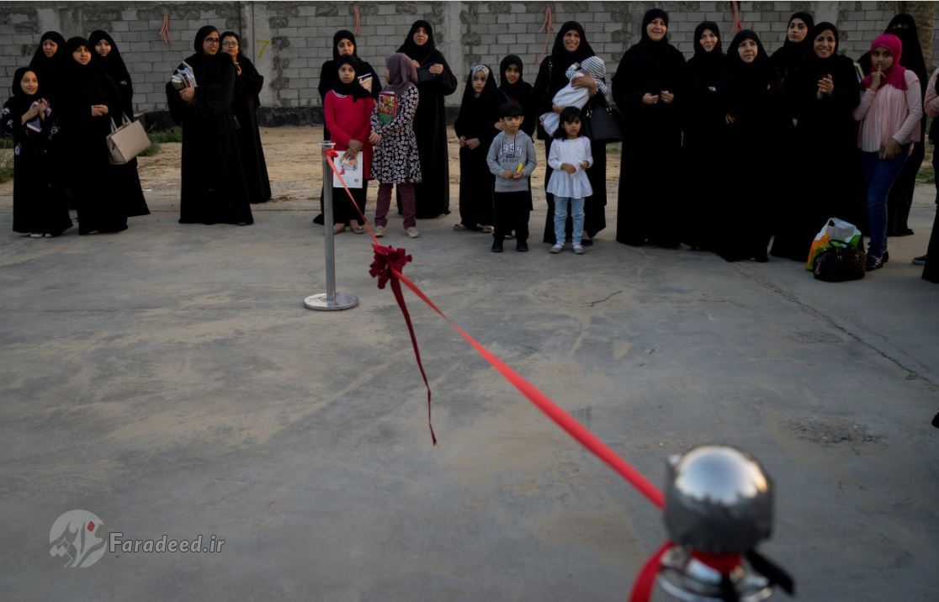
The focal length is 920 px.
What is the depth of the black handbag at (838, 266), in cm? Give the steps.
Edge pixels: (812, 264), (866, 264)
True size ~ 36.6 cm
Apparent size = 866 - 812 = 54 px
Distance = focal length * true size / apparent size = 920 * 36.6 / 54 = 623.6 cm
